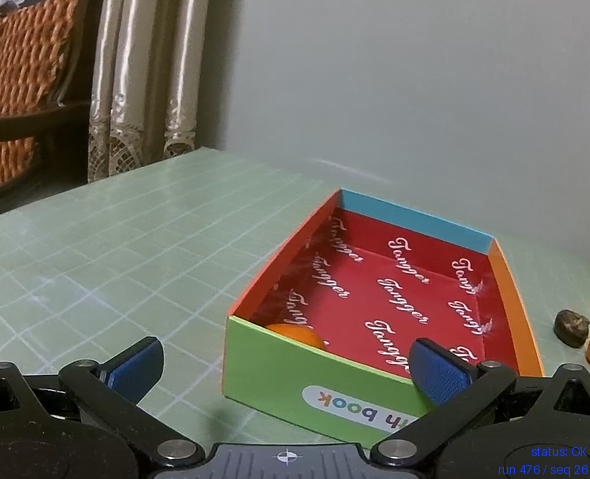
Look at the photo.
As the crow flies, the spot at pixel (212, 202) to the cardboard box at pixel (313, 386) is 0.300 meters.
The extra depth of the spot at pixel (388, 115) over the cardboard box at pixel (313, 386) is 0.401 meters.
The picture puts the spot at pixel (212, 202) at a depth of 0.418 meters.
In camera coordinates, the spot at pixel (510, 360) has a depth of 0.199 meters.
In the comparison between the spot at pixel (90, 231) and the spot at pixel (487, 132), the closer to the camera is the spot at pixel (90, 231).
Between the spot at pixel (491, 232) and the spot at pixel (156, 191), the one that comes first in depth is the spot at pixel (156, 191).
